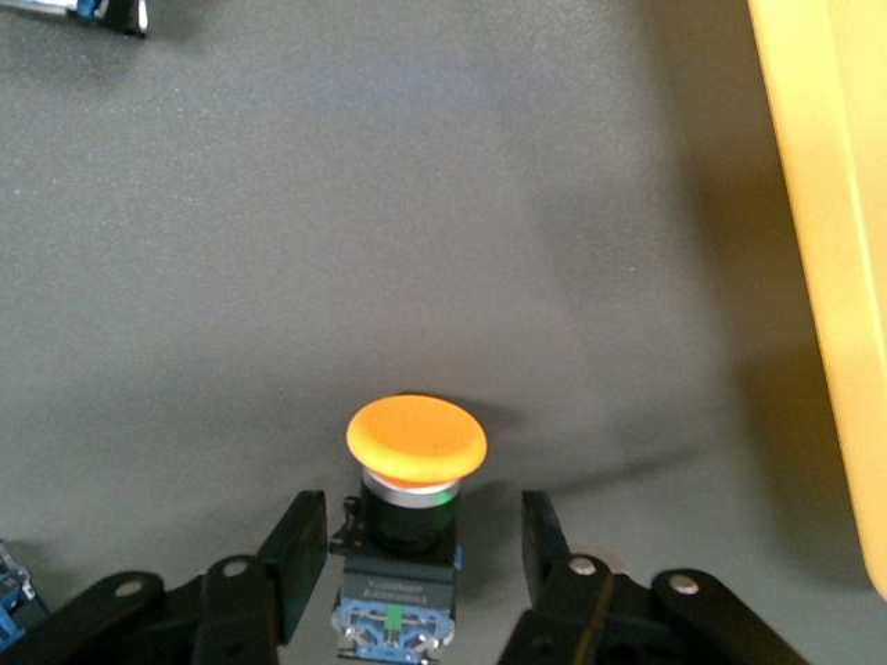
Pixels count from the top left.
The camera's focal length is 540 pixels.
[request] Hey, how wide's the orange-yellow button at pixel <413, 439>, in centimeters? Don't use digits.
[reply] four centimetres
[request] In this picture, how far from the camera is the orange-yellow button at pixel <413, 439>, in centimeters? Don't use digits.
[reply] fifteen centimetres
